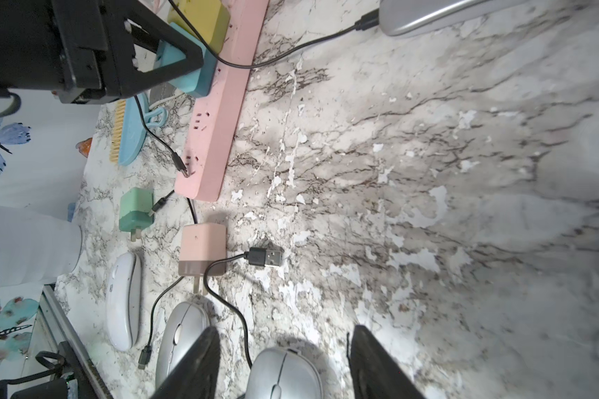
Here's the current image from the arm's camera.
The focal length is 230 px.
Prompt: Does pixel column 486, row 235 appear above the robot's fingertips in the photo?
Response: yes

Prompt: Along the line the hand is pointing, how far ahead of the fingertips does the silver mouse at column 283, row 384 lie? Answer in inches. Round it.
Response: 1

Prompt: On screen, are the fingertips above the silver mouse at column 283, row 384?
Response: yes

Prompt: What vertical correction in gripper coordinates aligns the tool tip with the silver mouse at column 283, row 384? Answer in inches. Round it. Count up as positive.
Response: -3

